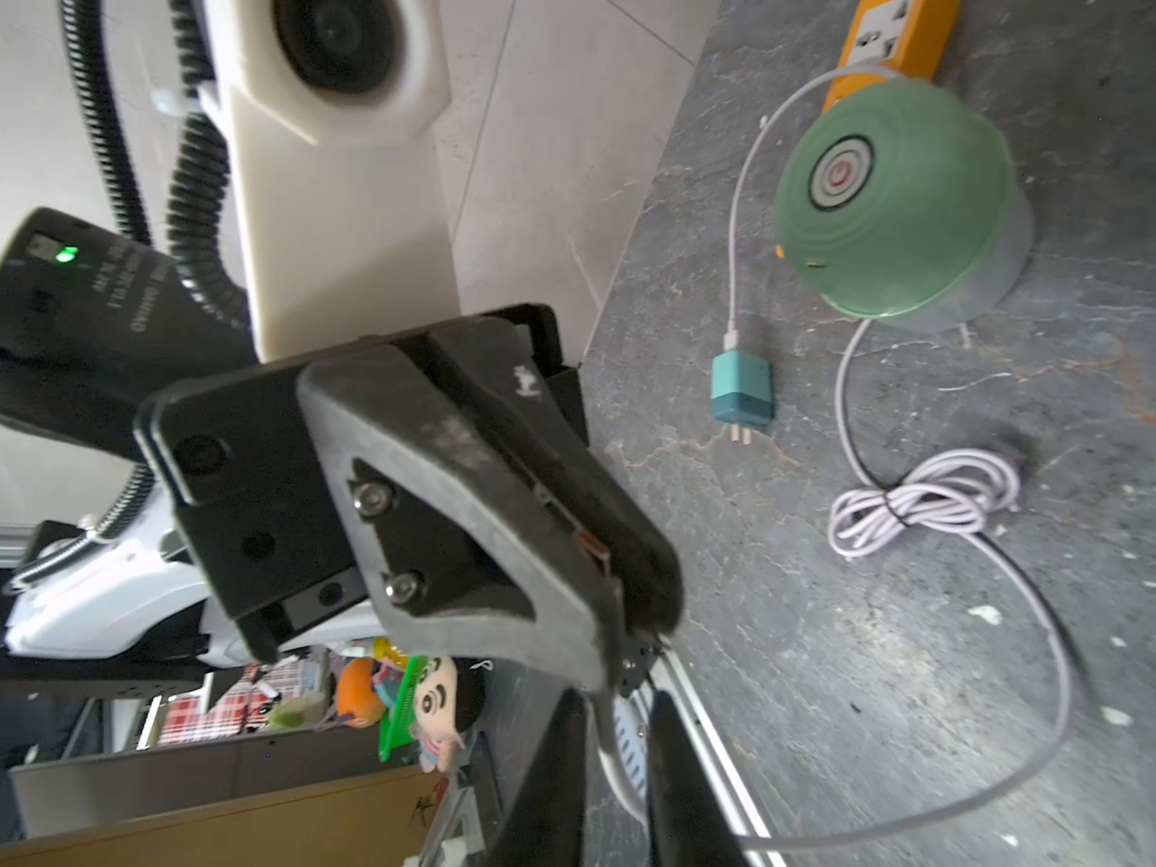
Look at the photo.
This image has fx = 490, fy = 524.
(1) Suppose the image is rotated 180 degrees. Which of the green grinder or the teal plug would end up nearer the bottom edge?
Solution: The green grinder
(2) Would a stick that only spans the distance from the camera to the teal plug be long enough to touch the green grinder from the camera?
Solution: Yes
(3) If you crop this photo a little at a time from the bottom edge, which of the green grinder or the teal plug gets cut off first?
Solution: The teal plug
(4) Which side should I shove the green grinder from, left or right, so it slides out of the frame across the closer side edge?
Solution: Left
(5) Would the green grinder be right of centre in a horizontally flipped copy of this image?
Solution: No
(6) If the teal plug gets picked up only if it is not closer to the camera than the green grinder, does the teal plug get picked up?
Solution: Yes
